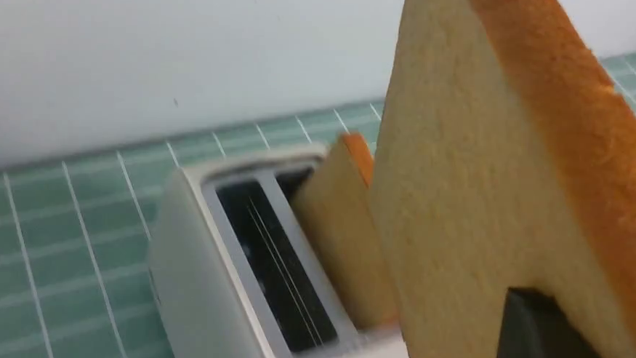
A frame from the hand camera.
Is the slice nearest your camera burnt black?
No, it's pale.
Estimate depth: pixel (72, 131). Tell me briefly.
Looks like 59.4 cm.
Compute the depth of the point @ (254, 305) in camera coordinates. Tell me briefly.
Approximately 37.5 cm.
distance camera pixel (212, 146)
Tell me briefly.
About 64.5 cm from the camera.
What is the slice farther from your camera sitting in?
A slot of the toaster.
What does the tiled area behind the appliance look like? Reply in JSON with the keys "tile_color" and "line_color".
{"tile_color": "green", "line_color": "white"}
